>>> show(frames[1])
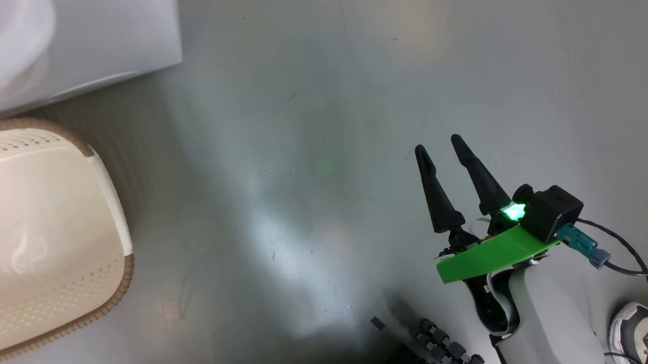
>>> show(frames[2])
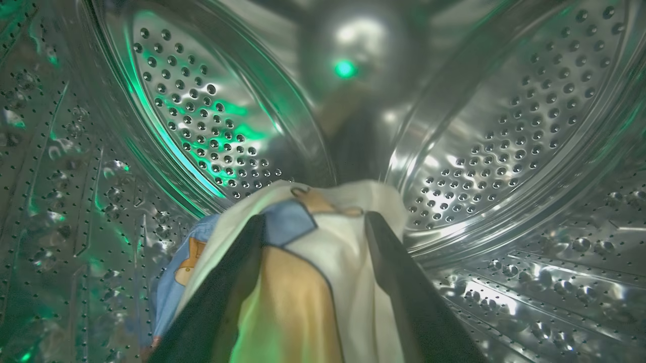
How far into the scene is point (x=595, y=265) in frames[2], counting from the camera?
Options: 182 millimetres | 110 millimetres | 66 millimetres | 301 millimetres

182 millimetres

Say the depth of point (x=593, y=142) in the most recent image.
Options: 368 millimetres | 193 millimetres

193 millimetres

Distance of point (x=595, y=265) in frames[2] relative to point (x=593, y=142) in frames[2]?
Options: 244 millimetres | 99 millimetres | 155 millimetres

99 millimetres

